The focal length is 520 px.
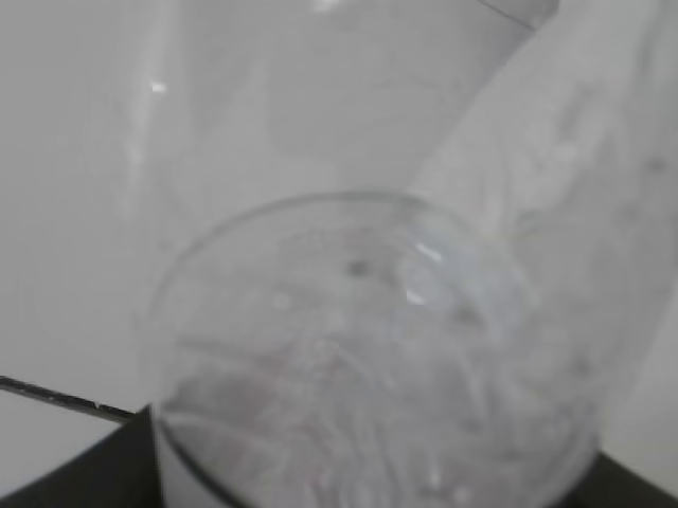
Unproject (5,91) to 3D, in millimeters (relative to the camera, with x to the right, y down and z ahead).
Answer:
(-175, -76, 276)

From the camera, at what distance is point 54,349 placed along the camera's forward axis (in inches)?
9.61

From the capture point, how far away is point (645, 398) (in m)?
0.238

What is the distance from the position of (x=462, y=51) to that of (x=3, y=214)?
34.3 centimetres

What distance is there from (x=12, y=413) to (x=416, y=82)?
0.326 metres

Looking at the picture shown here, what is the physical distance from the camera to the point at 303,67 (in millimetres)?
363

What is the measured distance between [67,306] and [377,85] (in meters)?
0.252

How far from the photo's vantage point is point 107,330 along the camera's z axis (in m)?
0.255

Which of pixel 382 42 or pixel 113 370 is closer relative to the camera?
pixel 113 370

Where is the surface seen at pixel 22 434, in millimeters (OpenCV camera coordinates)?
(-139, 87, 232)

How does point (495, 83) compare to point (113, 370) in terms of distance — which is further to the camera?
point (495, 83)

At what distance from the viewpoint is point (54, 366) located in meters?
0.243

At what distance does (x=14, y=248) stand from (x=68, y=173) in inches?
1.83

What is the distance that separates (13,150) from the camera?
0.876 feet

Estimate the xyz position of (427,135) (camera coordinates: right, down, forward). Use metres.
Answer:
(0.064, -0.073, 0.379)

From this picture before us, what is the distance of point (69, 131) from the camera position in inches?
11.05

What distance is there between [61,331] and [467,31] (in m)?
0.372

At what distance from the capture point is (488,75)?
1.389ft

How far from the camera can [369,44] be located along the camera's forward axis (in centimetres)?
39.2
